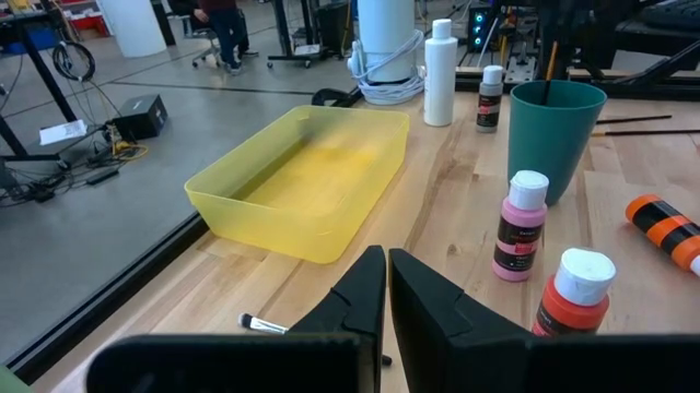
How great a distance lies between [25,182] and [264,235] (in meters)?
2.848

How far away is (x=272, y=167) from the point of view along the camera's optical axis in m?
0.512

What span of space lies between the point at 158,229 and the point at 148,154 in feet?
3.076

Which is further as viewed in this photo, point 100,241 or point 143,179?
point 143,179

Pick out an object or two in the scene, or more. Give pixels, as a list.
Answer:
- thin paintbrush (549, 73)

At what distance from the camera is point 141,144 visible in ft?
8.465

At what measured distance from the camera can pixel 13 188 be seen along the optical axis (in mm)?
2232

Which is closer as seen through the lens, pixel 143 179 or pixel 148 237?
pixel 148 237

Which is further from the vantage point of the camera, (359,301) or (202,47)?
(202,47)

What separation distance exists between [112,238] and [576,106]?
2.035m

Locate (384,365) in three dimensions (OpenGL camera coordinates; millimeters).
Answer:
(22, -118, -252)

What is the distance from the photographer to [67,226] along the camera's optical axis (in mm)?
1892

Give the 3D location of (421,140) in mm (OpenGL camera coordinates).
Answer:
(108, 95, -561)

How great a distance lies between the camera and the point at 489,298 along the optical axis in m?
0.308

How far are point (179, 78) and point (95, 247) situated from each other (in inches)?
100.84

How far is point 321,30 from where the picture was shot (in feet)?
12.091

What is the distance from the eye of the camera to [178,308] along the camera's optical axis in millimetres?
327

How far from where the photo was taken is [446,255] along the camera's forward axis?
355 mm
